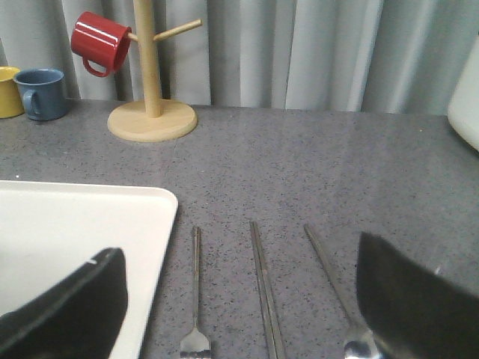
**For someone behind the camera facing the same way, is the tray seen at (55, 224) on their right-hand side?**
no

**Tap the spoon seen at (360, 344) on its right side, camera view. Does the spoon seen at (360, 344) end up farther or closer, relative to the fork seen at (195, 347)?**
closer

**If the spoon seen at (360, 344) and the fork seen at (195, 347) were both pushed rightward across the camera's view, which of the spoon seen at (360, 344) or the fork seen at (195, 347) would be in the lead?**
the spoon

